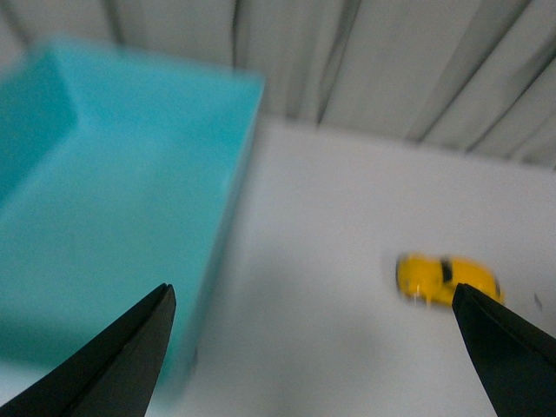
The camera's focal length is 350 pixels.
When you look at this photo, can you tell me which of the two, the toy at [445, 278] or the point at [530, 114], is positioned farther away from the camera that took it?
The point at [530, 114].

Compared with the point at [122, 252], is the point at [87, 43] farther from the camera?
Yes.

Is the point at [301, 360] nearer to the point the photo was taken from than the point at [374, 281]?
Yes.

The point at [453, 153] farther than the point at [290, 70] by?
Approx. 83 mm.

what is distance between the point at [87, 43] and the toy at [445, 278]
Approx. 479 mm.

